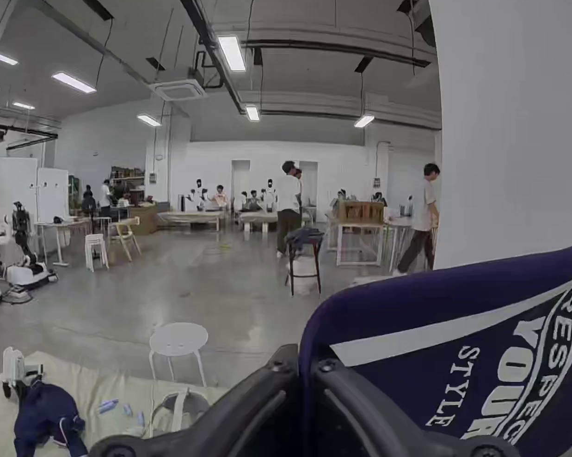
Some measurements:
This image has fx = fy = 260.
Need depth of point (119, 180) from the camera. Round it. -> 671 cm
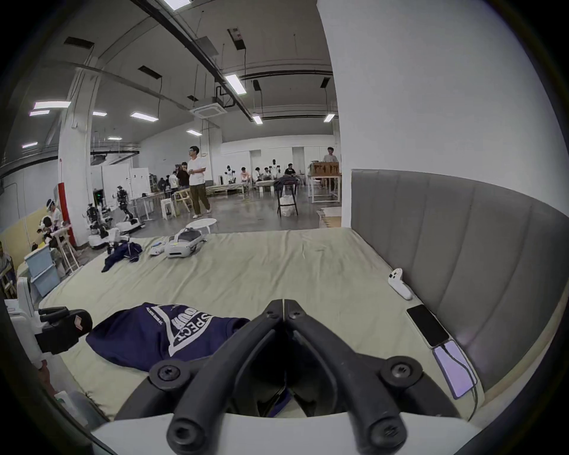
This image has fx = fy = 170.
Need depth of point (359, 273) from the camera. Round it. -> 58 cm
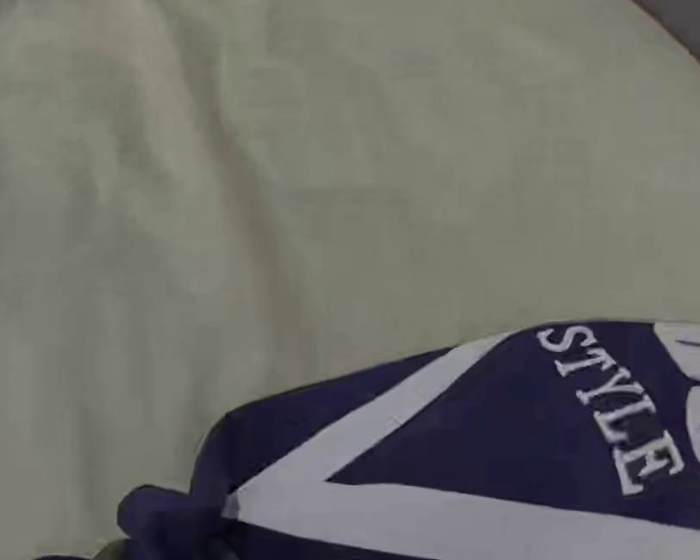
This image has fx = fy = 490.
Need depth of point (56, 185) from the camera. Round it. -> 19 cm
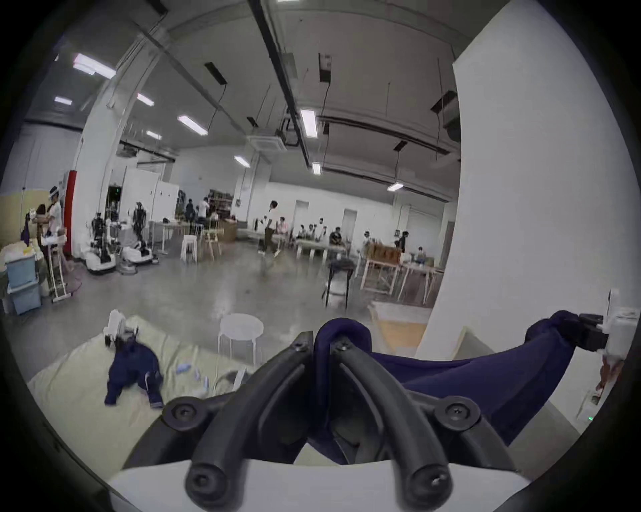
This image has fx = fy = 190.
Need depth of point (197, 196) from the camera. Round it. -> 666 cm
